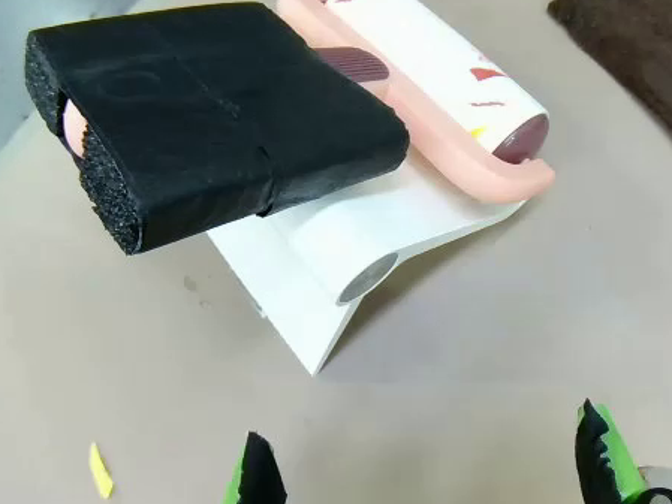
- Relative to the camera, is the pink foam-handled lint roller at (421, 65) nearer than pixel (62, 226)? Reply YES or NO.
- YES.
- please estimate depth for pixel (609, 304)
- 21.7 cm.
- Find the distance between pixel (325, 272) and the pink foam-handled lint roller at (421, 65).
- Around 9.0 cm, point to point.
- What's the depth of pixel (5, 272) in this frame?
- Depth: 30.6 cm.
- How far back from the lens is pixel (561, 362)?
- 21.8 cm or so.
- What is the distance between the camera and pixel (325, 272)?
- Approximately 15.7 cm.
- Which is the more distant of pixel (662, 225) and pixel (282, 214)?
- Farther: pixel (662, 225)
